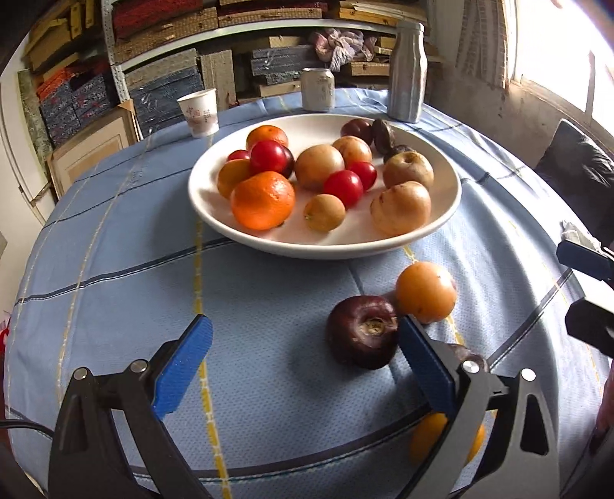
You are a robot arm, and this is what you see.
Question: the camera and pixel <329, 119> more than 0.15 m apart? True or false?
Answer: True

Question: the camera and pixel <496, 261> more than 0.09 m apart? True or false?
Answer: True

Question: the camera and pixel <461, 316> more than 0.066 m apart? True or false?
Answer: True

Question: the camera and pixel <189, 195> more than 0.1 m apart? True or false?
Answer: True

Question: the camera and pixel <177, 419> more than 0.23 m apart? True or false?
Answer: False

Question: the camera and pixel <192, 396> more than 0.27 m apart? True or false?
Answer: False

